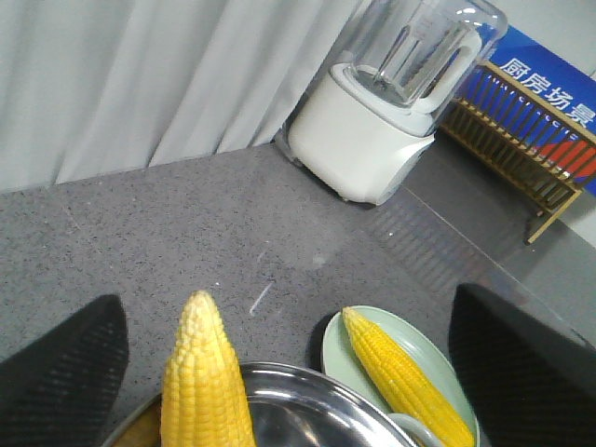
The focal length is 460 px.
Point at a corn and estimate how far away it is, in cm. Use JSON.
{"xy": [408, 391], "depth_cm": 46.7}
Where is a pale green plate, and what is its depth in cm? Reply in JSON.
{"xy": [340, 362], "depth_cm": 49.6}
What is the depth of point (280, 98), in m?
0.725
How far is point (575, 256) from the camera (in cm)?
112.5
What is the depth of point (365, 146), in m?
0.709
